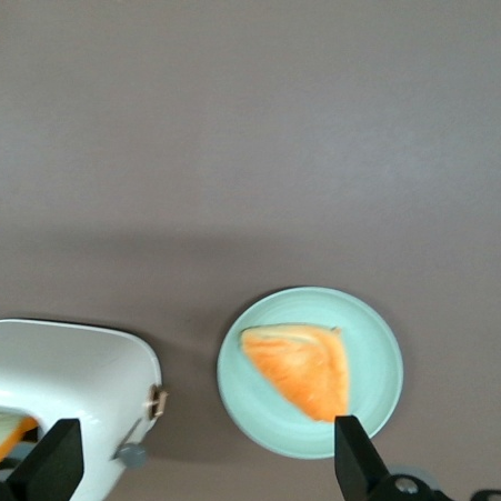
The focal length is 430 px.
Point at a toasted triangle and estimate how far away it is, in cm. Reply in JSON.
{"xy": [302, 360], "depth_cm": 44.4}
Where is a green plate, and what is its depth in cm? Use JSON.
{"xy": [270, 421], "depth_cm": 49.9}
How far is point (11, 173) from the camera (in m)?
0.495
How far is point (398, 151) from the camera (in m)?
0.445
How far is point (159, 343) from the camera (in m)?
0.508
